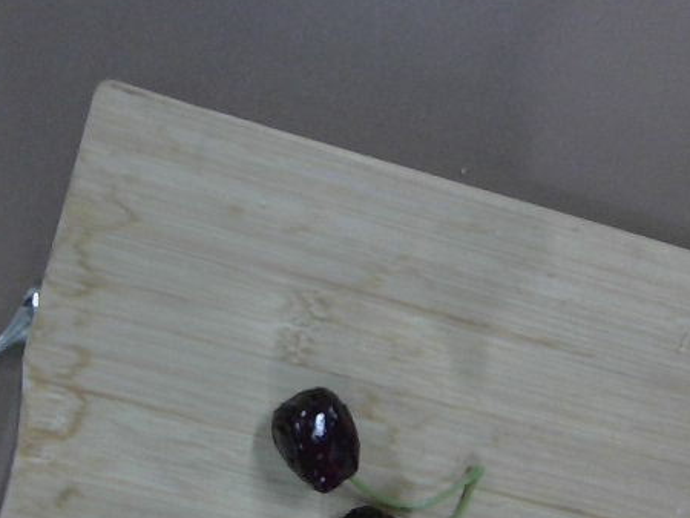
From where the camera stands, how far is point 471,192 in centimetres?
20.7

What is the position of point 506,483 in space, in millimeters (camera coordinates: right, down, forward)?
(49, 68, 218)

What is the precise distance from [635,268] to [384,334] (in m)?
0.079

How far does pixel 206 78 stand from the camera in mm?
207

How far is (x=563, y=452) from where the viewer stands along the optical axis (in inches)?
8.64

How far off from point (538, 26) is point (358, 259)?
0.093 m

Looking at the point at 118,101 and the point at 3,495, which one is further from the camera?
the point at 3,495

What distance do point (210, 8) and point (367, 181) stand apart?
69 millimetres

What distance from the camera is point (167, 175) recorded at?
0.194 m

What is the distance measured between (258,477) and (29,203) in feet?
0.340

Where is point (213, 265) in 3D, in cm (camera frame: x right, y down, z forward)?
(-3.7, 0.2, 19.8)

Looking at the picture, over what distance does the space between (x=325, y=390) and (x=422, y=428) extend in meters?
0.035

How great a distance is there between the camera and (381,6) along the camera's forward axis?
21.2cm

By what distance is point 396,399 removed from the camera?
0.210 m

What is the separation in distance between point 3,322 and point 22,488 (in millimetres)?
47

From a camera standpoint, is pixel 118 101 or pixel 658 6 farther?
pixel 658 6

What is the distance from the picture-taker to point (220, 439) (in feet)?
0.670

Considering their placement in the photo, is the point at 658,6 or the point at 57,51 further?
the point at 658,6

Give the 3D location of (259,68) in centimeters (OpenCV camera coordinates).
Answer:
(-2.5, -5.7, 20.9)

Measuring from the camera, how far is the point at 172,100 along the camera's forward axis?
19.3 centimetres

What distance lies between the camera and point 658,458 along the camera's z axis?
0.224 m
